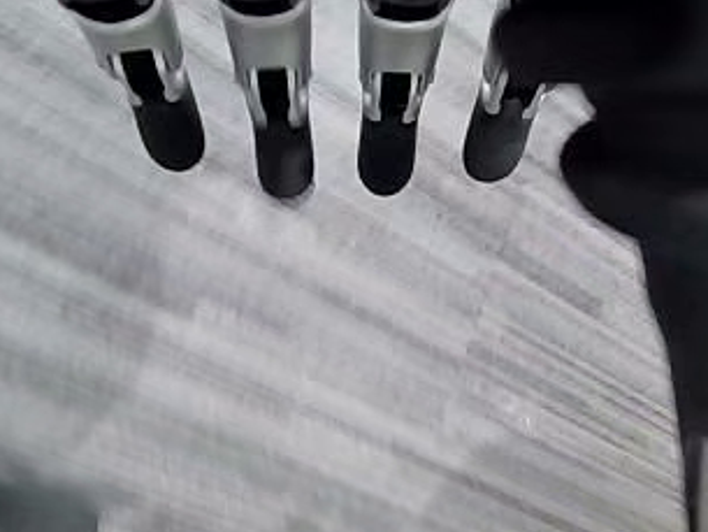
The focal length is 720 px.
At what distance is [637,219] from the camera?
2.56 inches

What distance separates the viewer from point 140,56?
139mm

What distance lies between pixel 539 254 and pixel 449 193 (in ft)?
0.383

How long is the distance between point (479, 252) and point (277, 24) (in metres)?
0.570

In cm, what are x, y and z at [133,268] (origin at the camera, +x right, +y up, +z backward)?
(-17.4, -0.2, -56.6)

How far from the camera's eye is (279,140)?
0.182 metres

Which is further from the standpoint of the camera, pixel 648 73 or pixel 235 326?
pixel 235 326

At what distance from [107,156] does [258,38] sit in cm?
45.4

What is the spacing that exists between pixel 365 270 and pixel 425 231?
75 millimetres

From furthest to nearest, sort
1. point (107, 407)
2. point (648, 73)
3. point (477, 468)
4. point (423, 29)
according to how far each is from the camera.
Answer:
point (477, 468) → point (107, 407) → point (423, 29) → point (648, 73)

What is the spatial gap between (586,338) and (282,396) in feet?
1.085

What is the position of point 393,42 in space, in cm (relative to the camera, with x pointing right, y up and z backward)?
(0.8, 4.6, -15.4)

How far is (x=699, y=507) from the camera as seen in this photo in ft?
0.244

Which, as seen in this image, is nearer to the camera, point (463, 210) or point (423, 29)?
point (423, 29)

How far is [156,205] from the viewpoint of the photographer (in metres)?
0.581

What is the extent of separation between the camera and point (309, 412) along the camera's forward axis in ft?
1.996

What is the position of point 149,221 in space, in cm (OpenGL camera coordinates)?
(-16.3, 3.5, -57.7)

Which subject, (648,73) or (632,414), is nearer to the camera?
(648,73)

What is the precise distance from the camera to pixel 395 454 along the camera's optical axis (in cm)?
63.5

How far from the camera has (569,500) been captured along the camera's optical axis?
0.705 m

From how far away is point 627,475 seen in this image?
739mm

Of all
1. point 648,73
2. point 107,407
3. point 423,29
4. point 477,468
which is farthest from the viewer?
point 477,468

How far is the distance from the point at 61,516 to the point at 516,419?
0.411m
